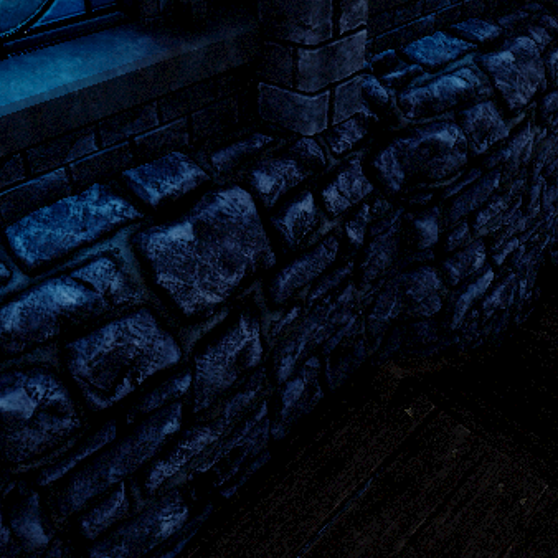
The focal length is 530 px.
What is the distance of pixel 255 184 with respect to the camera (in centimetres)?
272

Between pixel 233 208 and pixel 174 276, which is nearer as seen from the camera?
pixel 174 276

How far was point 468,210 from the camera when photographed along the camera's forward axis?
13.1ft

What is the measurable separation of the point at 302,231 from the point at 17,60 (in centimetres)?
169

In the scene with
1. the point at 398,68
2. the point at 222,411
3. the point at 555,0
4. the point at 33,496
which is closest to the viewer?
the point at 33,496

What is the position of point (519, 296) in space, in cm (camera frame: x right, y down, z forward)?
(214, 9, 544)

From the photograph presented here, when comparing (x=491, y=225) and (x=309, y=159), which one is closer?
(x=309, y=159)

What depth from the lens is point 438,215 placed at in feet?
12.8

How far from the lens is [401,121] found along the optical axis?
3489 mm

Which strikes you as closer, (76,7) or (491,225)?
(76,7)

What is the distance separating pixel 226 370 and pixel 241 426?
504 mm

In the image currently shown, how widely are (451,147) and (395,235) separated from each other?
0.67 meters

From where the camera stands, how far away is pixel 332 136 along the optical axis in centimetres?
317

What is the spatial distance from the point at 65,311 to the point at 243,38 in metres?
1.52

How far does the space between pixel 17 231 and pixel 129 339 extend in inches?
26.7

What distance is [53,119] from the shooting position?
192 cm

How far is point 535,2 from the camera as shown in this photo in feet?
14.7

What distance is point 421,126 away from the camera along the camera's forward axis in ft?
11.6

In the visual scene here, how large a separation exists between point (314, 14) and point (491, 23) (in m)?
2.57

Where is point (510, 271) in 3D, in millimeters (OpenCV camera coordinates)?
(2000, -128, 5219)

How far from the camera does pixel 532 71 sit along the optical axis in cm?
410

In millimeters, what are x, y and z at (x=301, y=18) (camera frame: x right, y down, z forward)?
(110, -1227, 2379)

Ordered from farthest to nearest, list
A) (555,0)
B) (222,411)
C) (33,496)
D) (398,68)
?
(555,0), (398,68), (222,411), (33,496)
